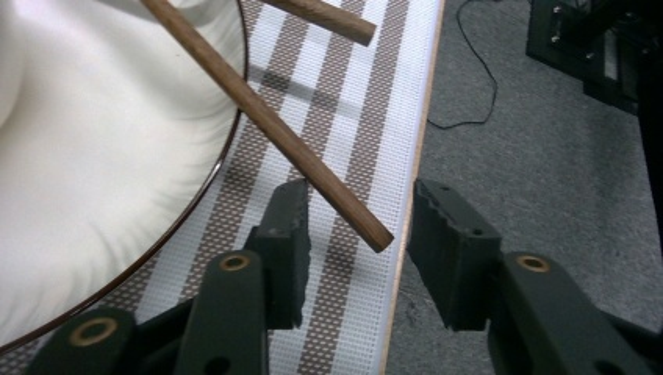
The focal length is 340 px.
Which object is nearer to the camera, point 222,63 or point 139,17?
point 222,63

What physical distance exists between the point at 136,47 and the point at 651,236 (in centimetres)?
138.0

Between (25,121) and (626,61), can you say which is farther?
(626,61)

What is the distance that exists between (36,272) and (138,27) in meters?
0.093

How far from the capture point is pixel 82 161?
0.369ft

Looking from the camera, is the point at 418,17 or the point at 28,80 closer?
the point at 28,80

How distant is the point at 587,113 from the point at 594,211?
1.112 ft

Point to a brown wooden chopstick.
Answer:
[266, 124]

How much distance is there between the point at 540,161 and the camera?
3.280 ft

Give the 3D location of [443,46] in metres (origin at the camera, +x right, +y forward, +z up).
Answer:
(0.348, 1.044, 0.434)

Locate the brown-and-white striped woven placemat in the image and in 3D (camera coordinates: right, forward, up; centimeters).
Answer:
(329,117), at (-0.1, 14.8, 3.0)

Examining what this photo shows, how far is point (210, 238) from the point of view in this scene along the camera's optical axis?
122 mm

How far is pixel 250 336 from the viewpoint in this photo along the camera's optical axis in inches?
2.00

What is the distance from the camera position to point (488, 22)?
3.666ft

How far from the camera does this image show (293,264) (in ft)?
0.237

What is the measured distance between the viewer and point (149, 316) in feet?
0.362

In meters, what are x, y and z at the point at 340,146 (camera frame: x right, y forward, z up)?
(0.004, 0.145, 0.017)

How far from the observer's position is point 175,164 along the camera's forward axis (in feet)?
0.374

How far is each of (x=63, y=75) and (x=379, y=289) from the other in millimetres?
138
